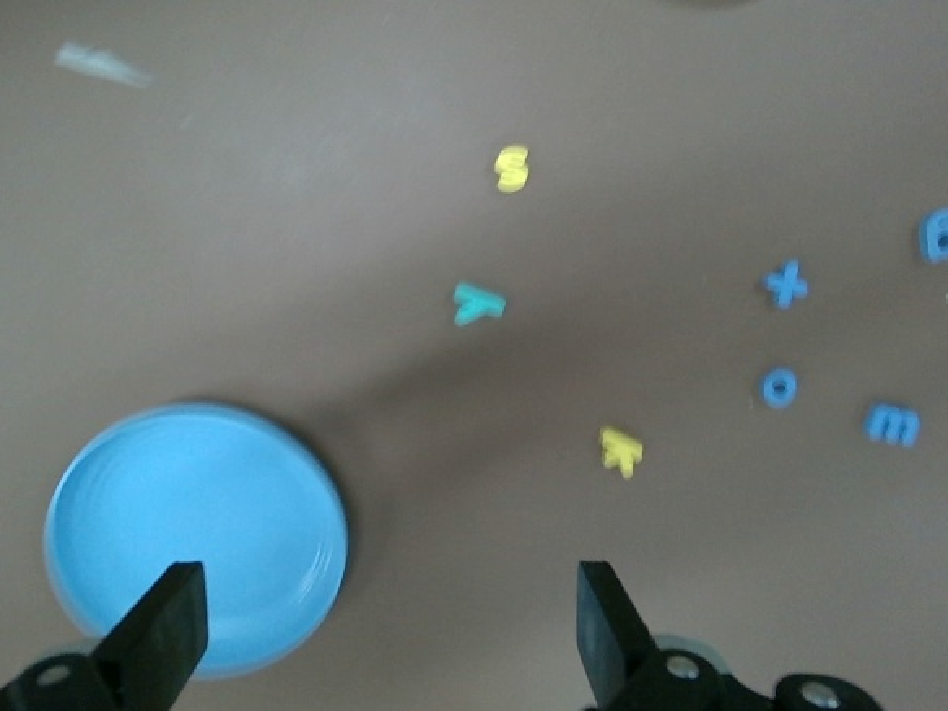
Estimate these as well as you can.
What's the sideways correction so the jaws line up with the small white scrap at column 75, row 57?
Close to 20.8 centimeters to the left.
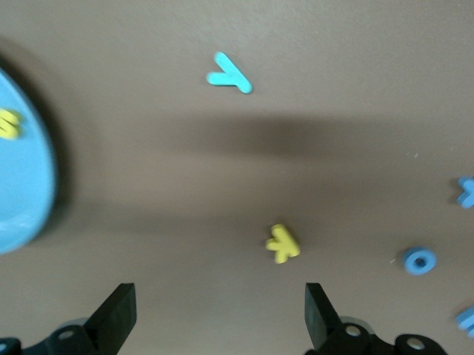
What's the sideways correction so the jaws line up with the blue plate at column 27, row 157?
Close to 17.3 centimeters to the left.
